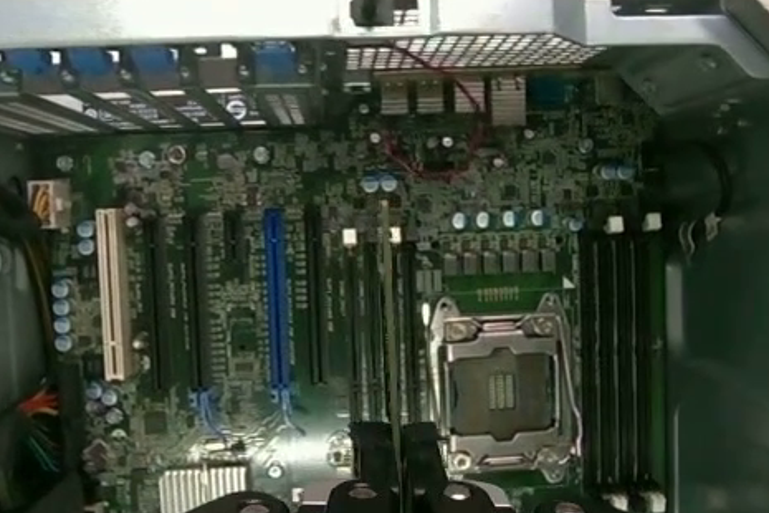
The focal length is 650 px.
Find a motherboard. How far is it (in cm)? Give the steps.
Position in the image: (265, 287)
Opposite edges: (55, 332), (635, 281)
Span in the image = sqrt((635 - 55)^2 + (332 - 281)^2) = 582 px
Physical span ≈ 30.3 cm
Depth = focal length * physical span / span in the image = 650 * 30.3 / 582 = 33.8 cm
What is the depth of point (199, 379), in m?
0.334
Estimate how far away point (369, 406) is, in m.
0.344
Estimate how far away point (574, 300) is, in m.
0.349
